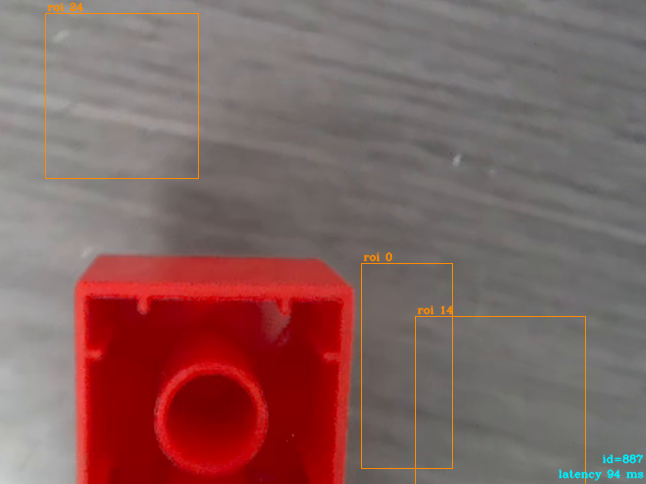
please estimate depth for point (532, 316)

0.110 m

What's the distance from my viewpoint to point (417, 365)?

0.108 m

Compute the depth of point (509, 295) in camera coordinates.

0.109 m

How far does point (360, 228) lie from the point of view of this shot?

0.104 m

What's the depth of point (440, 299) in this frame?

0.107 m

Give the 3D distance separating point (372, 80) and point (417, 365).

0.042 m

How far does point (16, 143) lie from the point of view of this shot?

0.095 m

